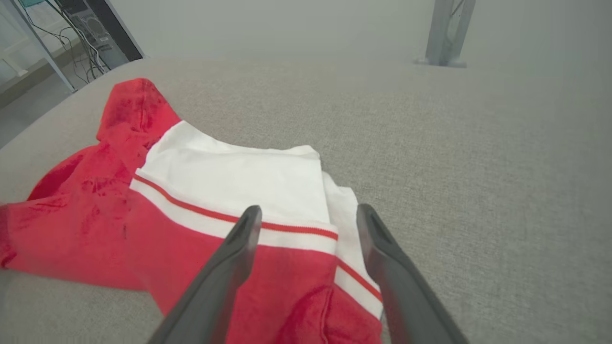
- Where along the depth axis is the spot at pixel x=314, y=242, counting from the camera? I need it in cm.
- Looks like 11.4 centimetres.
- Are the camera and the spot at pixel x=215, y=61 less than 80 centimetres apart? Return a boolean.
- True
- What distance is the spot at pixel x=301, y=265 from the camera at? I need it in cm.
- About 10.9 centimetres.
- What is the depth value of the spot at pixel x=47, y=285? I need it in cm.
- Close to 19.4 centimetres.
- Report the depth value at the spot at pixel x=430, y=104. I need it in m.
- Roughly 0.233 metres from the viewpoint.
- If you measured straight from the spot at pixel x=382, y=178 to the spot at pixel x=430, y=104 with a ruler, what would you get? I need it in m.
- approx 0.112 metres
